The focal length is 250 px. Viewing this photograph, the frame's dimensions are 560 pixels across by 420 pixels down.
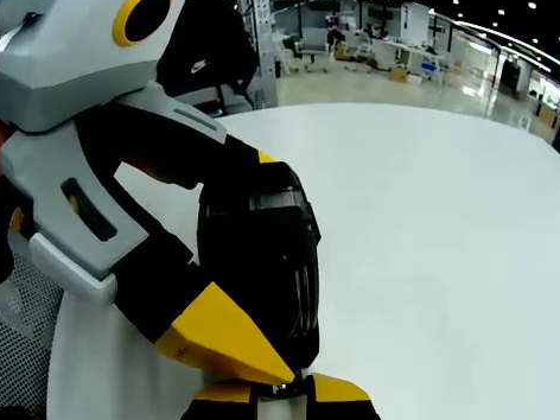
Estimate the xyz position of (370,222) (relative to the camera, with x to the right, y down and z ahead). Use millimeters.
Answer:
(74, 9, 196)

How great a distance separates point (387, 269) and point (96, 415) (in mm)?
231

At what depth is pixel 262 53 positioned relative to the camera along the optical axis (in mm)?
754

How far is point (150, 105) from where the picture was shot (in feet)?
0.375

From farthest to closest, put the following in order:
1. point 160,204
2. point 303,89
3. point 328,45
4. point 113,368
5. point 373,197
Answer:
1. point 328,45
2. point 303,89
3. point 160,204
4. point 373,197
5. point 113,368

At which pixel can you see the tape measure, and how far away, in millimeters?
[256, 246], 88 millimeters

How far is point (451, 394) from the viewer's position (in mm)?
93

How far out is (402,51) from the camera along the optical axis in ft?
10.243

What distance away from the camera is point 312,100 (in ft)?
8.183

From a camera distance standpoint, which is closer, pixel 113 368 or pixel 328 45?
pixel 113 368

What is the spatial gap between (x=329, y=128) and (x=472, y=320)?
11.19 inches

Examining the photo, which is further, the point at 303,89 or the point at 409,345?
the point at 303,89

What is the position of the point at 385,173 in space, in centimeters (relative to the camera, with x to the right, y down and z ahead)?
(10.8, -4.1, 24.5)

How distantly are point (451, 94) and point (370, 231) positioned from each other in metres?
4.364

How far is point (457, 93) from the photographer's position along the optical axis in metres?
3.141

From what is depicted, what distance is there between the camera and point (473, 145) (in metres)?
0.318

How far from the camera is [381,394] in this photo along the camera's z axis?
102mm

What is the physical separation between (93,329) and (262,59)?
88.6 cm
